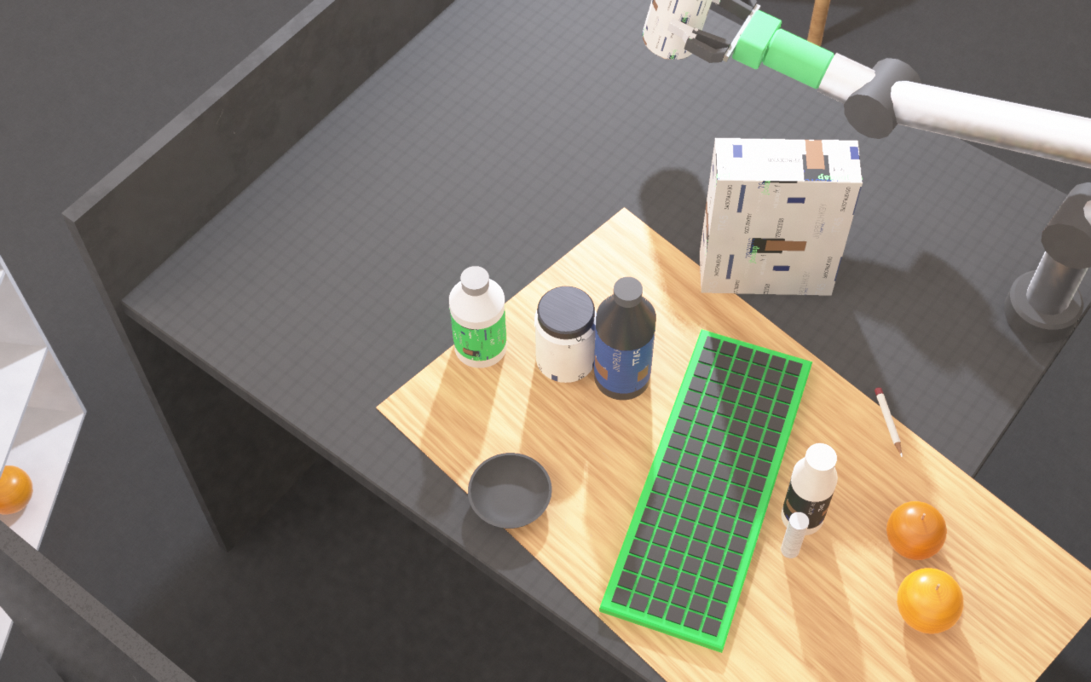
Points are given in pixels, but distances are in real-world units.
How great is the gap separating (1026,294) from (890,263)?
0.522ft

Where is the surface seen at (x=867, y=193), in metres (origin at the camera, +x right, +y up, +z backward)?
(0.393, 0.181, -1.763)

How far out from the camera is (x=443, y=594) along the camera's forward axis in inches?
87.36

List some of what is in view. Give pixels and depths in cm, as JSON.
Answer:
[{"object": "keyboard", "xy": [707, 491], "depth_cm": 152.9}, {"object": "bottle", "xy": [478, 319], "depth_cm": 155.1}]

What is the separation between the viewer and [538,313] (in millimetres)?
1547

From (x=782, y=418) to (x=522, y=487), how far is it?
11.57 inches

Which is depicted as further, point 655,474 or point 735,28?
point 735,28

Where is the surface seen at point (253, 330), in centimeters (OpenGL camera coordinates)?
(-33.6, 1.2, -166.3)

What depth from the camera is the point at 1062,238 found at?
4.941 ft

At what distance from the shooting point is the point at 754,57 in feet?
5.366

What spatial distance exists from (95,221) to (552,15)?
2.250 ft

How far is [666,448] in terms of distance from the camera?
155.7 centimetres

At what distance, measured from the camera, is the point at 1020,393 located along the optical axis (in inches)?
63.31

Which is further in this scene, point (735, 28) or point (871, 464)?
point (735, 28)

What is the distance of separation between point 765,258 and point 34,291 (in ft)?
4.795

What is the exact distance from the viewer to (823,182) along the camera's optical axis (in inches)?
59.30

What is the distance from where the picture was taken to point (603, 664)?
215.6cm
